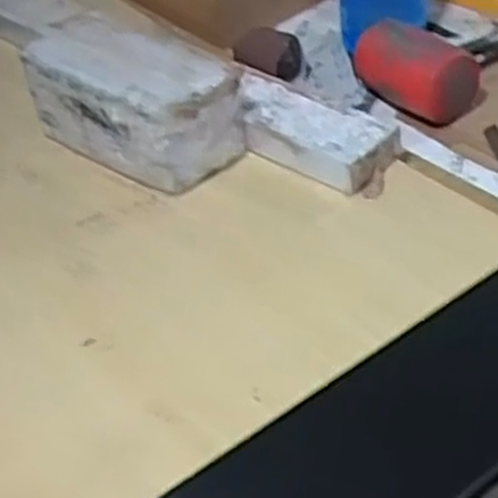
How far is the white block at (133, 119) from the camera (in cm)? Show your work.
Edge pixels: (20, 60), (245, 147)
Physical span ≈ 24.4 cm
Apparent span = sqrt((245 - 20)^2 + (147 - 60)^2) = 241 px
Focal length ≈ 850 px
Depth = focal length * physical span / apparent span = 850 * 24.4 / 241 = 86.1 cm
